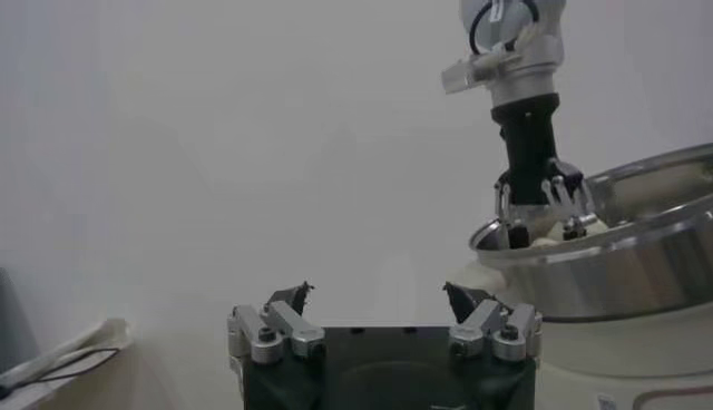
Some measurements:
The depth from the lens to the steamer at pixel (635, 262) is 11 in.
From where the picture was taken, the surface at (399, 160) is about 25 in away.
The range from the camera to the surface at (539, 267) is 13 in.
